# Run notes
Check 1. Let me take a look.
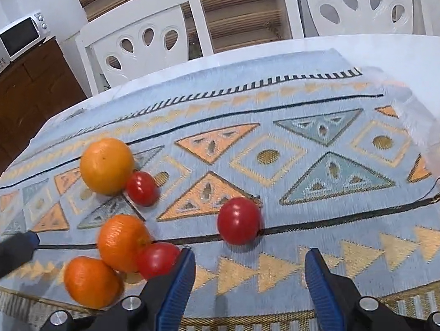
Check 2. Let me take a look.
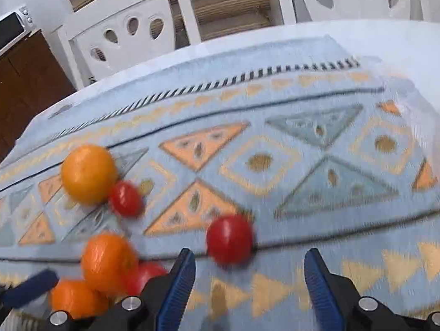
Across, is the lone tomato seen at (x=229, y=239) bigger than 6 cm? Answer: no
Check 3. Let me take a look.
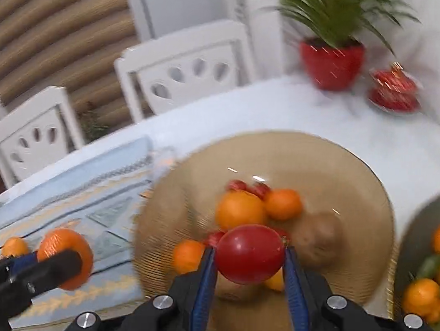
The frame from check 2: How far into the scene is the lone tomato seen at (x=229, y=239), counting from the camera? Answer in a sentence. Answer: Along the camera's viewing axis, the lone tomato seen at (x=229, y=239) is 14.5 cm out.
